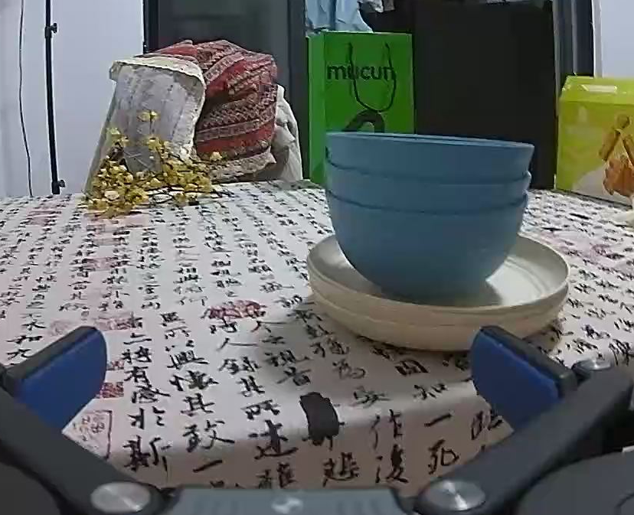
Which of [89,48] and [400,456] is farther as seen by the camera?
[89,48]

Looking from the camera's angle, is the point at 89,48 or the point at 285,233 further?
the point at 89,48

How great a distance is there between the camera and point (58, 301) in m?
0.46

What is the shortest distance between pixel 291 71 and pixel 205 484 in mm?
2385

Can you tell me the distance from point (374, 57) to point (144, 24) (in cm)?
152.1

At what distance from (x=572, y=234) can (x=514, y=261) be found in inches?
9.11

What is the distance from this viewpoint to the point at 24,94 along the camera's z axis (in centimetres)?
188.7

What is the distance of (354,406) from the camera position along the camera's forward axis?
313 mm

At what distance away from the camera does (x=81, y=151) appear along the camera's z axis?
207.2cm

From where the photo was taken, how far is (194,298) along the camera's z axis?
476mm

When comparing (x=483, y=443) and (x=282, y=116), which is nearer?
(x=483, y=443)

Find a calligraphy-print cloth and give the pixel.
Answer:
(4,278)

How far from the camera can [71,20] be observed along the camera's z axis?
6.466ft

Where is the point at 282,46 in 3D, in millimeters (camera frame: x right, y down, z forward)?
(-151, -933, 2417)

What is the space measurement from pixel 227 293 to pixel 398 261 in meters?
0.18

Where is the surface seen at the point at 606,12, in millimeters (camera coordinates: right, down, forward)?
(1655, -1322, 2709)

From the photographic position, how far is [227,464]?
0.28 m

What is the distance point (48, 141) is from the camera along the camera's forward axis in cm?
192.8
